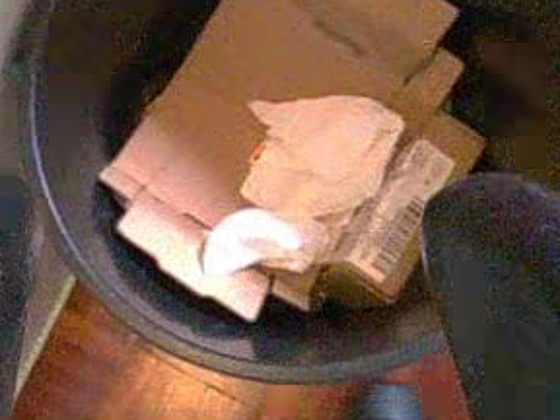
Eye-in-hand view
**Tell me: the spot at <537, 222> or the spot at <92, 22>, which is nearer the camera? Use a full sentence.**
Of the spot at <537, 222> and the spot at <92, 22>, nearest the camera position is the spot at <537, 222>.

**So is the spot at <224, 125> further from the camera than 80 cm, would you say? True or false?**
false

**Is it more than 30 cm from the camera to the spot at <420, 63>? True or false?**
true

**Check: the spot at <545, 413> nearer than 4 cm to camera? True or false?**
false

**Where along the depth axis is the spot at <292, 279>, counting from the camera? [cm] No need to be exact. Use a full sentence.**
In camera coordinates, the spot at <292, 279> has a depth of 50 cm.

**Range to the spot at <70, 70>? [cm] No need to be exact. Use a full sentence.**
The spot at <70, 70> lies at roughly 44 cm from the camera.

